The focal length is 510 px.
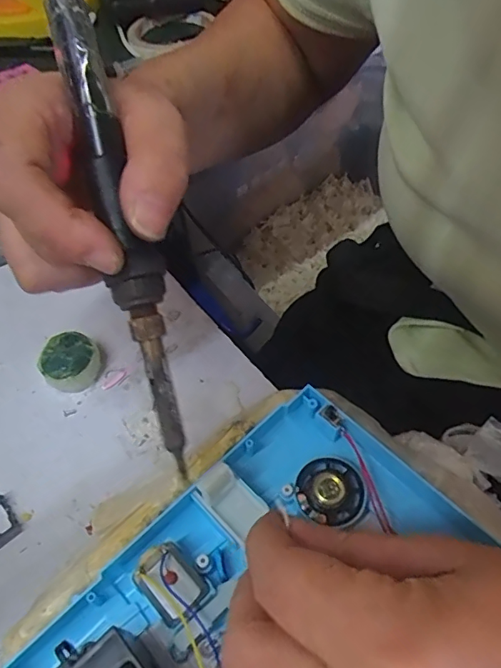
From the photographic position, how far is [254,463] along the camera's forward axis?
233mm

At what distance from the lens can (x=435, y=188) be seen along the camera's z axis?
22.7 centimetres

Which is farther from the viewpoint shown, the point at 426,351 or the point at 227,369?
the point at 426,351

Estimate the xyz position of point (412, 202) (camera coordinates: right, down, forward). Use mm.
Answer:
(79, -64, 252)

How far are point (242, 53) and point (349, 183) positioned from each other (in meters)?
0.830

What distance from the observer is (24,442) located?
0.276m

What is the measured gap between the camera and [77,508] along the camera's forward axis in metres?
0.255

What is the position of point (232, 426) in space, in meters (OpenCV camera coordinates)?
(-0.008, 0.042, 0.233)

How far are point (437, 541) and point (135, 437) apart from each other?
16.8 cm

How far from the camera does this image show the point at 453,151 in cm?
21.0

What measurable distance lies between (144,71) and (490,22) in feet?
0.503

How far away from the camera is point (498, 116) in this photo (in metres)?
0.191

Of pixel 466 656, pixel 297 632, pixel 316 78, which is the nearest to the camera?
pixel 466 656

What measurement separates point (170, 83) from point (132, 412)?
0.174 meters

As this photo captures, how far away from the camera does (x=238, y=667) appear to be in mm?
147

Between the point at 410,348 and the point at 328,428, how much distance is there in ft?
0.420

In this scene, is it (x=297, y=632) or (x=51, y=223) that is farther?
(x=51, y=223)

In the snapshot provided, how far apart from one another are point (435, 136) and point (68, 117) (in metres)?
0.146

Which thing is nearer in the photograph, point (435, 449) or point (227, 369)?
point (435, 449)

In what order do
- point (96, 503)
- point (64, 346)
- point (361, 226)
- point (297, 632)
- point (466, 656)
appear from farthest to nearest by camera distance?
1. point (361, 226)
2. point (64, 346)
3. point (96, 503)
4. point (297, 632)
5. point (466, 656)

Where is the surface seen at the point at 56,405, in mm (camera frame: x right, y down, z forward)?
(-110, 41, 288)

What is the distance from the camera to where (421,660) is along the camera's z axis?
0.117 m

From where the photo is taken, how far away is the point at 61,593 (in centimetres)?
19.8
